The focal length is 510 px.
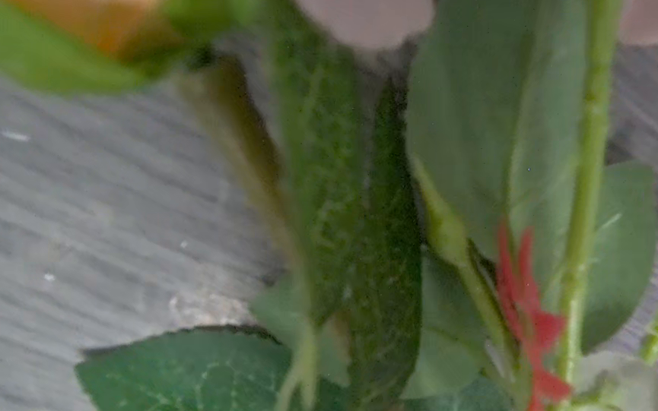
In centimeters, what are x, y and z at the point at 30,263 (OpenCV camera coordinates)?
(-4.8, 1.0, 10.0)

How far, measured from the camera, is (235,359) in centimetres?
10.1

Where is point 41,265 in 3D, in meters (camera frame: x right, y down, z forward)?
(-0.046, 0.010, 0.100)

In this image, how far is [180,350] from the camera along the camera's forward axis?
4.01 inches

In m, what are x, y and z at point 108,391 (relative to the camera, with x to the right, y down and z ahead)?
(-0.038, 0.032, 0.102)

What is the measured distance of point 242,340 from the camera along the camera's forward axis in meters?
0.10

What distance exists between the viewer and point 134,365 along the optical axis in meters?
0.10

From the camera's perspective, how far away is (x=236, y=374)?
101 millimetres

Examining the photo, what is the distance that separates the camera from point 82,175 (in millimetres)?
95

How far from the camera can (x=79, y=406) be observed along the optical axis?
0.11 meters

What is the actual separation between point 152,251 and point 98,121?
2.1 centimetres

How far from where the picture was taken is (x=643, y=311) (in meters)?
0.10

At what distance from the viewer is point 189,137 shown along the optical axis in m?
0.09
